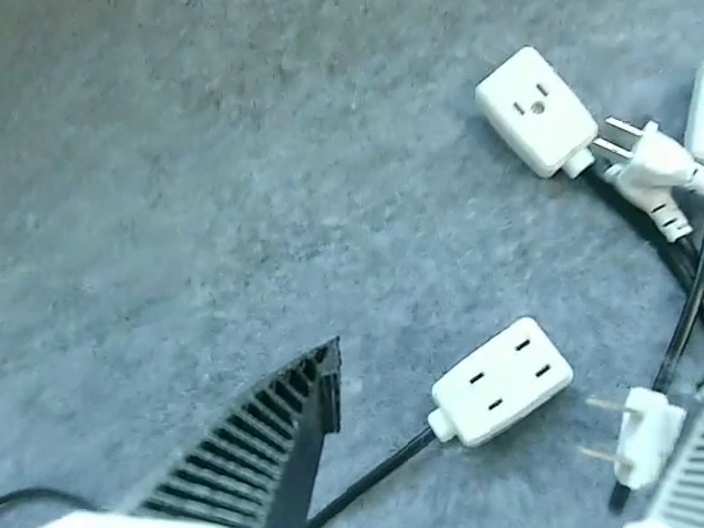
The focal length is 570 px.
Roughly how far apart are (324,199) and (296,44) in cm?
9.5

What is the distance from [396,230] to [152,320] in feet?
0.420

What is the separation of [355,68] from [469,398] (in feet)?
0.587

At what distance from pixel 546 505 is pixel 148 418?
0.586 ft

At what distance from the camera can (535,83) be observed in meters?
0.244

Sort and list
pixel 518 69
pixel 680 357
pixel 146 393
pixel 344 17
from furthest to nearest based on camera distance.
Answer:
pixel 344 17
pixel 146 393
pixel 518 69
pixel 680 357

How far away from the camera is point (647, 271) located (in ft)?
0.767

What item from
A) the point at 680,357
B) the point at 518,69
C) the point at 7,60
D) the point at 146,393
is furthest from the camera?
the point at 7,60

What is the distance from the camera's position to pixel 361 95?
0.295 meters

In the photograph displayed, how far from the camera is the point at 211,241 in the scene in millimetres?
292

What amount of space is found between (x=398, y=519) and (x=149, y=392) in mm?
130

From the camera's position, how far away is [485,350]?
0.222 metres

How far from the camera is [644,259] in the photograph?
235 millimetres

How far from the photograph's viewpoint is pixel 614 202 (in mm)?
242

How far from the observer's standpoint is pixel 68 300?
30.4 centimetres

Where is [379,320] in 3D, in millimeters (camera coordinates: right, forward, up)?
(12, 257, -25)

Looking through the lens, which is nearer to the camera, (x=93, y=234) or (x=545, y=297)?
(x=545, y=297)

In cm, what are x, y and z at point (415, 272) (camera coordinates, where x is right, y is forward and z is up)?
(2.9, 25.9, -0.4)

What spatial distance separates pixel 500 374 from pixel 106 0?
32.6 centimetres

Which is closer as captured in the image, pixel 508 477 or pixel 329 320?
pixel 508 477

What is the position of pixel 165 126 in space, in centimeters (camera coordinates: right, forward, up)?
(-10.2, 32.2, 7.5)

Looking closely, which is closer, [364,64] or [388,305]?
[388,305]

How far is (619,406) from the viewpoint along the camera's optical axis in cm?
21.6
